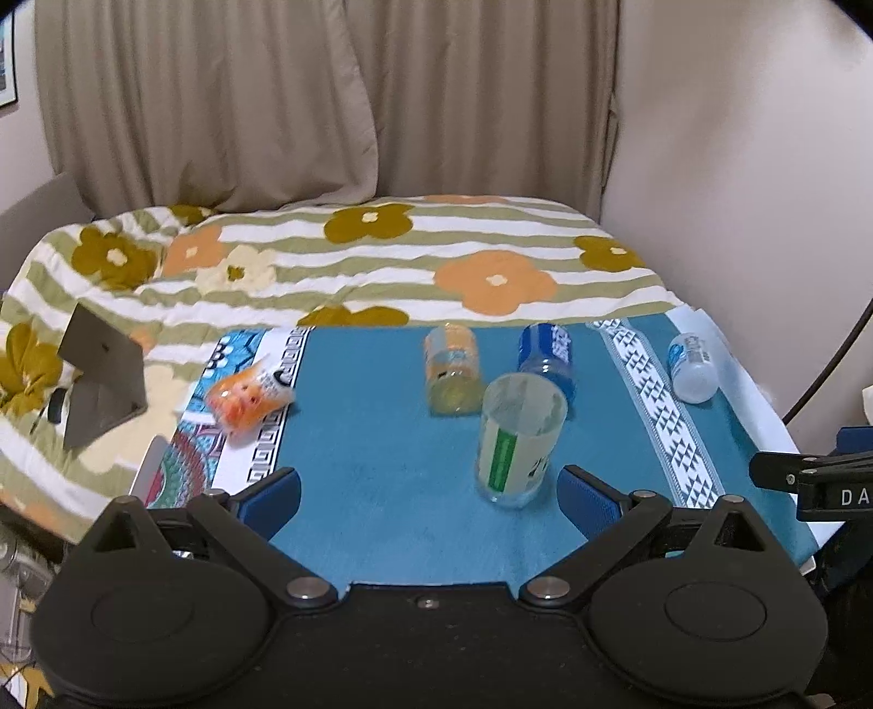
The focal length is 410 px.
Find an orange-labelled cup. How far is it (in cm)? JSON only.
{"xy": [453, 368], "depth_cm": 38.6}
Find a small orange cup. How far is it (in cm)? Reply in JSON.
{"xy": [249, 401], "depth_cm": 36.8}
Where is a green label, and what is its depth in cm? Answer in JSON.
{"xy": [502, 460], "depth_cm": 29.4}
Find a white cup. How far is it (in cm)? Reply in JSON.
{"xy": [692, 368], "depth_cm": 40.1}
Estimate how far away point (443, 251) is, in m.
1.036
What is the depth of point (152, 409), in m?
0.649
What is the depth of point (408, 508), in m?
0.344
